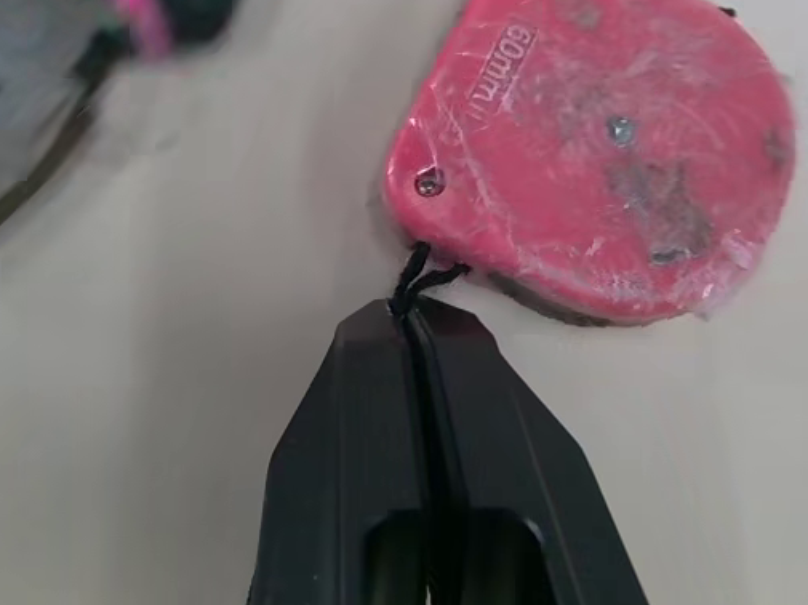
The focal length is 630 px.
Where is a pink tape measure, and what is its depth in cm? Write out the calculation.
Pixel: (592, 152)
Edge pixels: (435, 67), (776, 220)
Size in pixels = √((776 − 435)² + (220 − 67)²) = 374 px
Real size ≈ 5.9 cm
Distance from the camera = focal length × real size ÷ size in pixels = 630 × 5.9 ÷ 374 = 9.9 cm
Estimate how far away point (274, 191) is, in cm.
11.1
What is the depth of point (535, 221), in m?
0.094
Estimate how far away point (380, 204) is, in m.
0.111
